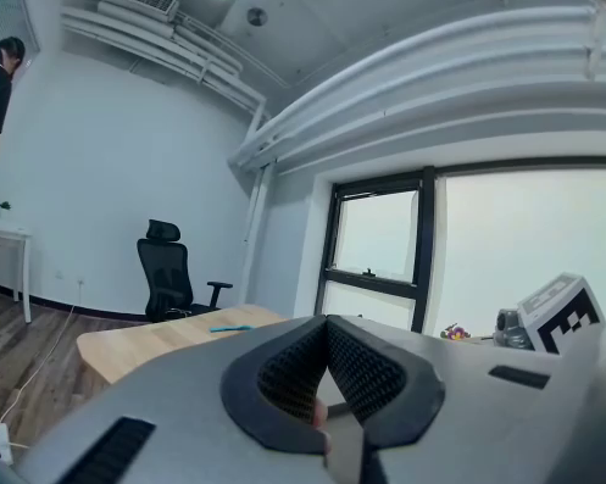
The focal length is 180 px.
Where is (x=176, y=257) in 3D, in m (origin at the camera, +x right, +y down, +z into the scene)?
(-1.145, 0.155, 1.516)

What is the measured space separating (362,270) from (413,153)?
98.1 cm

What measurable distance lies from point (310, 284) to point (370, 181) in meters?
1.072

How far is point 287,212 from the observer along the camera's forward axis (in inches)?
73.38

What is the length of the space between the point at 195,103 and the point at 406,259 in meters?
2.777

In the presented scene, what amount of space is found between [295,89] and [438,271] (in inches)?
100.51

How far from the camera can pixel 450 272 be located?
0.990 meters

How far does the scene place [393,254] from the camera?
130.2cm

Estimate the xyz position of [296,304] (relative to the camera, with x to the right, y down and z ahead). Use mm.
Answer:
(-57, 538, 1559)

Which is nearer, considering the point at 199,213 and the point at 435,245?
the point at 435,245

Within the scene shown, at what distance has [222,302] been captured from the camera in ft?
6.868

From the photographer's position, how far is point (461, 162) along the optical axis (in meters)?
0.918

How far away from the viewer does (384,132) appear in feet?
3.666

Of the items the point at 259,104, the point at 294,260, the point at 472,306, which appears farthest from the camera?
the point at 259,104

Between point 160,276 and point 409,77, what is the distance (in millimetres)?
2130

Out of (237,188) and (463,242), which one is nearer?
(463,242)

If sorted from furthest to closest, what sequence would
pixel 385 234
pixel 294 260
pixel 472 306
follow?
pixel 294 260 > pixel 385 234 > pixel 472 306

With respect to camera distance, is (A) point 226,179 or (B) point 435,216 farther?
(A) point 226,179

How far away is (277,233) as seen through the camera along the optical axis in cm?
193.5

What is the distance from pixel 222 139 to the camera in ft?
6.608

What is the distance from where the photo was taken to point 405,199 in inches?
49.83

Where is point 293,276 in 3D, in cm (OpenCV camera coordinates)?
(-8.8, 30.5, 163.4)

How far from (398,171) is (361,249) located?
0.716 meters
